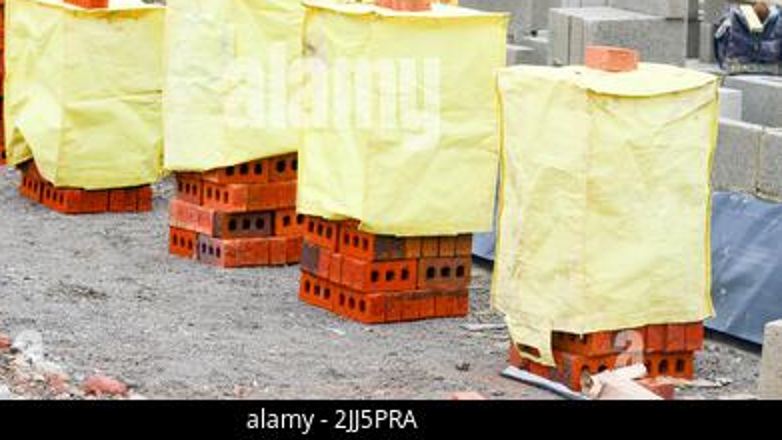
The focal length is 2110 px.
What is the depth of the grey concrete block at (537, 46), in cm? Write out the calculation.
Edge pixels: (536, 30), (536, 64)
Actual span ≈ 22.7 cm
Span in the image = 64 − 30 = 34 px
Distance = focal length × actual span / span in the image = 2110 × 22.7 / 34 = 1408.7 cm
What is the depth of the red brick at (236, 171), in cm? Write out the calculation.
Edge pixels: (202, 176), (268, 169)
Actual span ≈ 35.2 cm
Span in the image = √((268 − 202)² + (176 − 169)²) = 66 px
Distance = focal length × actual span / span in the image = 2110 × 35.2 / 66 = 1125.3 cm
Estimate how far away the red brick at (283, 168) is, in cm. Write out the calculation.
Edge pixels: (270, 168), (296, 168)
Actual span ≈ 14.3 cm
Span in the image = 296 − 270 = 26 px
Distance = focal length × actual span / span in the image = 2110 × 14.3 / 26 = 1160.5 cm
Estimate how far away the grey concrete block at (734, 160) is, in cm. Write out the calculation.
Edge pixels: (741, 121), (732, 191)
Actual span ≈ 36.2 cm
Span in the image = √((741 − 732)² + (191 − 121)²) = 71 px
Distance = focal length × actual span / span in the image = 2110 × 36.2 / 71 = 1075.8 cm
